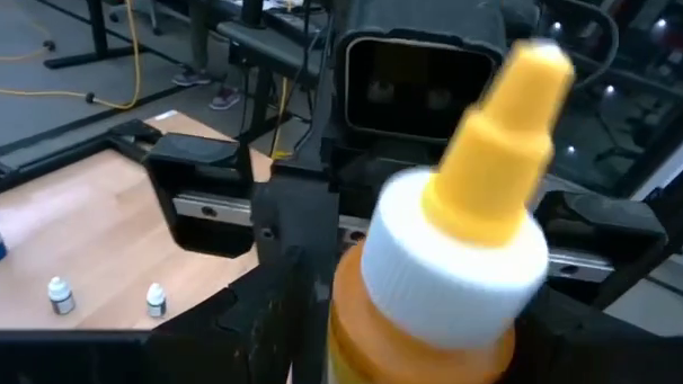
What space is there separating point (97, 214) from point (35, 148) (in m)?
1.73

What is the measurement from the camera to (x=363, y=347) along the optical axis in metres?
0.07

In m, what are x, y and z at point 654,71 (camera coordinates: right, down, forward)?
(2.114, -0.815, 2.457)

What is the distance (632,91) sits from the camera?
2.58 metres

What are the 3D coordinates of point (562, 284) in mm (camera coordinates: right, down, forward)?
(90, 38, 147)

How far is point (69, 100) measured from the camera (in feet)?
7.06

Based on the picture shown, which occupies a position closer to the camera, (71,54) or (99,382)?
(99,382)

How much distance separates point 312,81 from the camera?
0.81 metres

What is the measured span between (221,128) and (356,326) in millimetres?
2397

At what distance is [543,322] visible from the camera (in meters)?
0.07

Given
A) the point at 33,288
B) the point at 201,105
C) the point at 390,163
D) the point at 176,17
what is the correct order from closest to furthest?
the point at 390,163 → the point at 33,288 → the point at 201,105 → the point at 176,17

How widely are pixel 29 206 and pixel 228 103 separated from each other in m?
2.22

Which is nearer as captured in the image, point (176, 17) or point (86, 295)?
point (86, 295)

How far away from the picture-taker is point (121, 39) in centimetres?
291.5

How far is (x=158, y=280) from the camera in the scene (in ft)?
1.51

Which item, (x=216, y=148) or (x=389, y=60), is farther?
(x=216, y=148)

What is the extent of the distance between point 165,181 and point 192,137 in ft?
0.07

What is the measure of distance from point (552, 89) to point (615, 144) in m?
3.42

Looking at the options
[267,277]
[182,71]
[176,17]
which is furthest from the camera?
[176,17]

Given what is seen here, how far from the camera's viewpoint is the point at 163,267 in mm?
478

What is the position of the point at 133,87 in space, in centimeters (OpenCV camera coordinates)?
(-139.4, -70.2, 244.8)

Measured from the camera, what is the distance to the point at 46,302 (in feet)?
1.32

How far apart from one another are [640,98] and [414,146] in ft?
10.70
